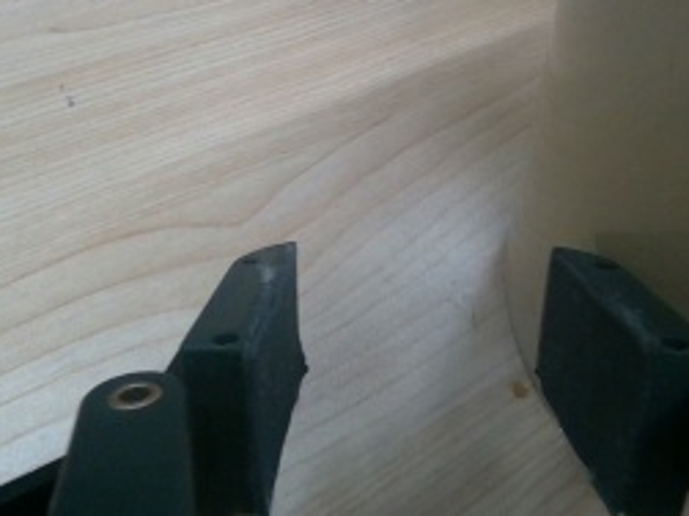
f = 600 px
pixel (426, 465)/pixel (245, 23) closer to camera = Pixel (426, 465)
pixel (102, 289)/pixel (468, 157) closer to camera = Pixel (102, 289)
pixel (358, 198) depth from viewpoint = 167 mm
straight-line distance pixel (426, 465) to pixel (245, 23) = 162 mm
